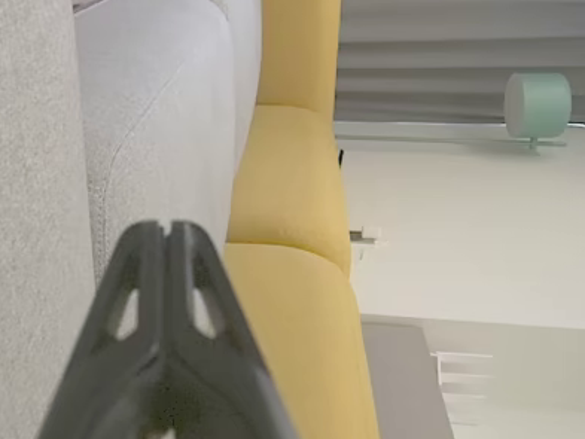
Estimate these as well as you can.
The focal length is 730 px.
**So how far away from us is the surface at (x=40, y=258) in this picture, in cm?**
Roughly 29.6 cm.

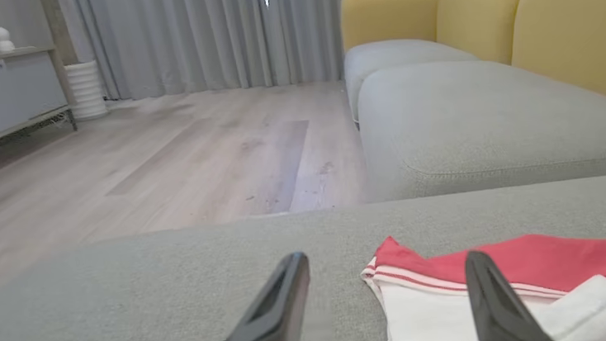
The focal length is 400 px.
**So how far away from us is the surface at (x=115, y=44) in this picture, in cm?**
Roughly 366.1 cm.

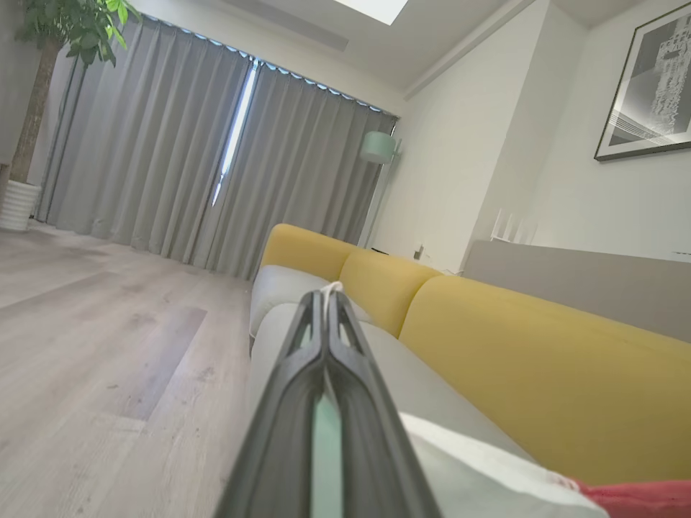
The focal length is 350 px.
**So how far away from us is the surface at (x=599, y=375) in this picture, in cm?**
Roughly 73.5 cm.

